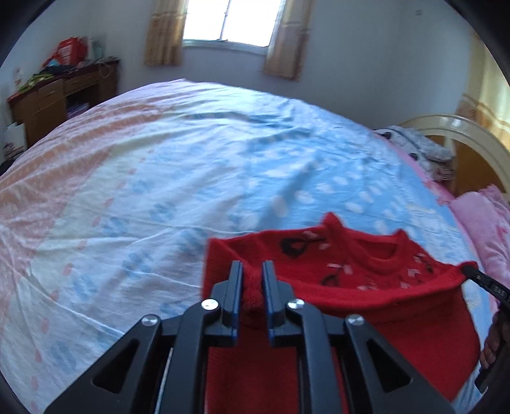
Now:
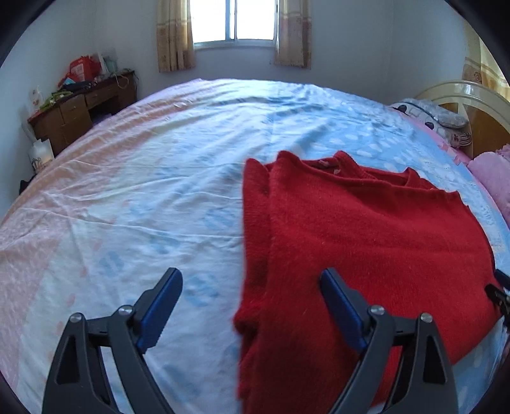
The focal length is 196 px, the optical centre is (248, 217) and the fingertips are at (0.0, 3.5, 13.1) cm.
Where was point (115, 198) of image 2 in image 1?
[58, 255]
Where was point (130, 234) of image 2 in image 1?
[76, 324]
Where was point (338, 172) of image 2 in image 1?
[327, 247]
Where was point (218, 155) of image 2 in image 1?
[179, 206]
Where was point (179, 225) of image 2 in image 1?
[129, 321]
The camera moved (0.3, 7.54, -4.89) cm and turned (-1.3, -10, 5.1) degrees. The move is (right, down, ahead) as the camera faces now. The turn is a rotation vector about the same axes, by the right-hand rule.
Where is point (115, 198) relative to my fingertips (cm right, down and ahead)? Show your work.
Same point in image 1: (58, 255)
Lens distortion: too large to triangulate
Estimated depth ≈ 20.0 cm
Right of the camera ≈ -16.4 cm
Down from the camera ≈ -2.4 cm
From the fingertips = (right, down, depth) - fingertips = (-16.4, -2.4, 20.0) - (0.0, 3.5, 13.1) = (-16.4, -5.9, 6.9) cm
Between the fingers? no
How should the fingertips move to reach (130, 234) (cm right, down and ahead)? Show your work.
Same point in image 1: (76, 324)
Lens distortion: too large to triangulate
Estimated depth ≈ 16.3 cm
Right of the camera ≈ -11.4 cm
Down from the camera ≈ 1.6 cm
From the fingertips = (right, down, depth) - fingertips = (-11.4, 1.6, 16.3) - (0.0, 3.5, 13.1) = (-11.4, -1.9, 3.2) cm
Between the fingers? no
